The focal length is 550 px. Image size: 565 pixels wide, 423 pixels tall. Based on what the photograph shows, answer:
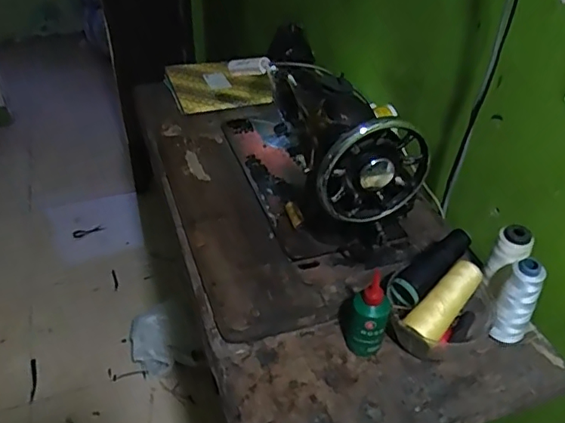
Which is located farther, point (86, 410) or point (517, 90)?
point (86, 410)

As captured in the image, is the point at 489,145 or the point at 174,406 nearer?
the point at 489,145

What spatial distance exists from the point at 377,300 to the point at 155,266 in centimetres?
120.2

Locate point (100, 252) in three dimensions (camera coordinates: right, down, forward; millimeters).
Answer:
(-588, 133, 1788)

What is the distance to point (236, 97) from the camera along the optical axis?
3.422 ft

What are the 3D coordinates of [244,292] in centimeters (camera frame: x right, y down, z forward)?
(-4.6, 9.9, 67.3)

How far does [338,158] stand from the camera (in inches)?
23.25

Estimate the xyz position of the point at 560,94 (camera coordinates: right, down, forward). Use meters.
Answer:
(0.315, -0.132, 0.626)

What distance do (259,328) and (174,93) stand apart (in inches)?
22.22

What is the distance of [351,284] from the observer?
2.288 feet

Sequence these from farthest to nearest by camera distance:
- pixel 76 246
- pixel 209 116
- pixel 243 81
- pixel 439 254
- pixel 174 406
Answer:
pixel 76 246, pixel 174 406, pixel 243 81, pixel 209 116, pixel 439 254

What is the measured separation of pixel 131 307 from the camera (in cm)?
157.4

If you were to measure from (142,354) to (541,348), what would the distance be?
987 millimetres

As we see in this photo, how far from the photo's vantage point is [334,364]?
63.3 centimetres

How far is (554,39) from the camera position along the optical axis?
620mm

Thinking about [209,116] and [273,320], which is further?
[209,116]

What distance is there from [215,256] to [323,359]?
19.4cm

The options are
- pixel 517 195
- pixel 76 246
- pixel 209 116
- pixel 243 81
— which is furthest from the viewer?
pixel 76 246

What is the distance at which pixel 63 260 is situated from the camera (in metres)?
1.82

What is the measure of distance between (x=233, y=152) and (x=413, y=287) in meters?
0.40

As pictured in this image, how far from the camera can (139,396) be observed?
4.474 feet

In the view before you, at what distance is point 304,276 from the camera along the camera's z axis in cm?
70.6

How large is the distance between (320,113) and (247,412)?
0.35m
